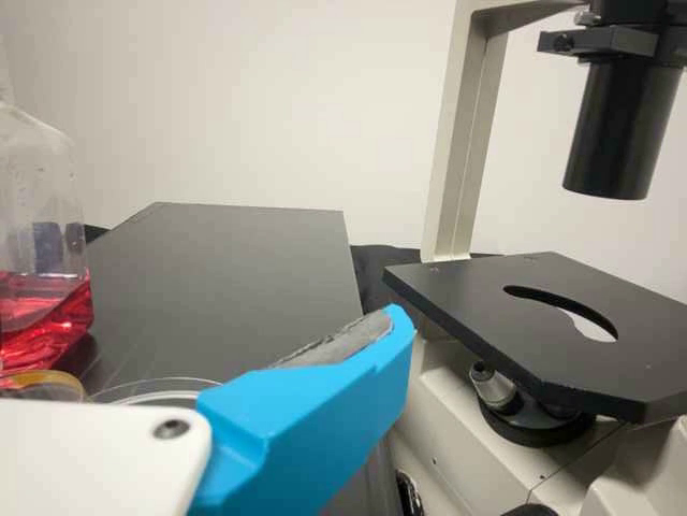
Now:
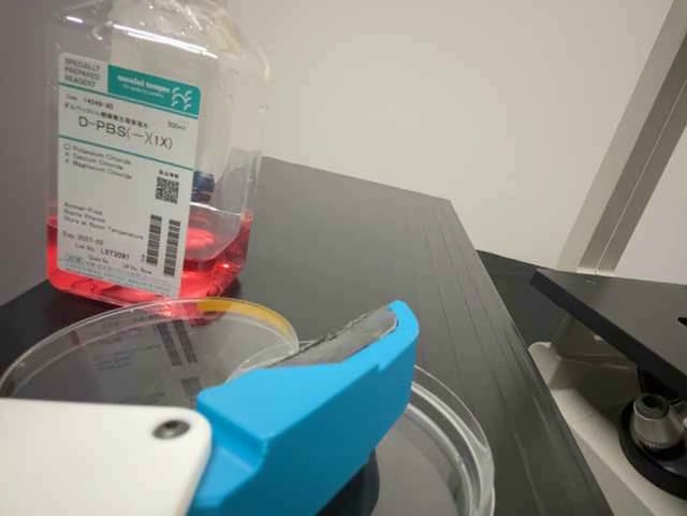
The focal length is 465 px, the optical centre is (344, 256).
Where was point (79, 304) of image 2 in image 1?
out of view
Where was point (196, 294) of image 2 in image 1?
[23, 360]
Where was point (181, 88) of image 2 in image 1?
out of view
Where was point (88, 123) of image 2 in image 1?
out of view
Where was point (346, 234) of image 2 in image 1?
[214, 270]
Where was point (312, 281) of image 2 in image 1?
[164, 322]
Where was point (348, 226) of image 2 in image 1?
[219, 261]
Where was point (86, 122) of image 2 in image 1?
out of view
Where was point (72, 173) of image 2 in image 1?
out of view
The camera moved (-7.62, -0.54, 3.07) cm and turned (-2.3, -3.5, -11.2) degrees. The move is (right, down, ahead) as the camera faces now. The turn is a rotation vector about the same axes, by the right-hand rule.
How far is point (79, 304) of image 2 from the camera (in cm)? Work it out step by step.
In image 1: out of view, so can't triangulate
Depth ≈ 19.0 cm
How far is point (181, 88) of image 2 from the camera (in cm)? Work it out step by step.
In image 1: out of view, so can't triangulate
Depth ≈ 16.4 cm
